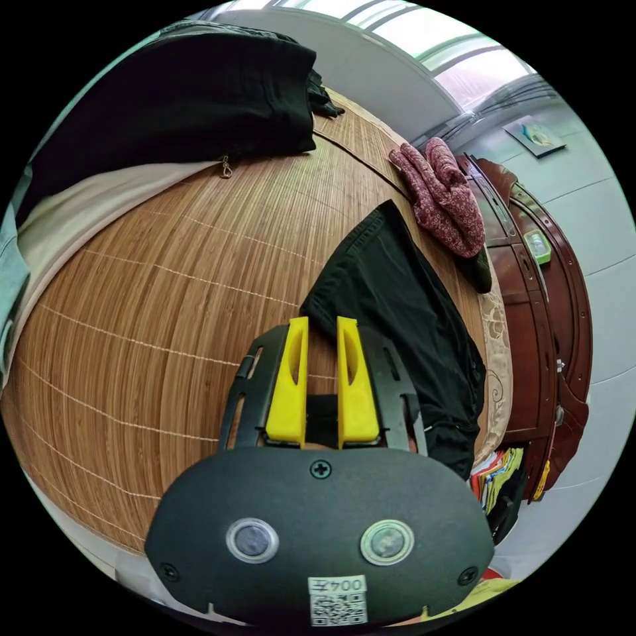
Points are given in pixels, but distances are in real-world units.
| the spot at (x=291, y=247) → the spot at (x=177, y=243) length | 12.1cm |
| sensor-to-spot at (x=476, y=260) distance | 46.3cm |
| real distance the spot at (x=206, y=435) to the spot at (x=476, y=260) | 76.1cm |
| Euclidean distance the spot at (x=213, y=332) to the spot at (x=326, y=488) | 14.1cm |
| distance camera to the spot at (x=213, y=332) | 14.1cm |
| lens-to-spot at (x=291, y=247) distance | 19.8cm |
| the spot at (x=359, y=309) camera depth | 22.8cm |
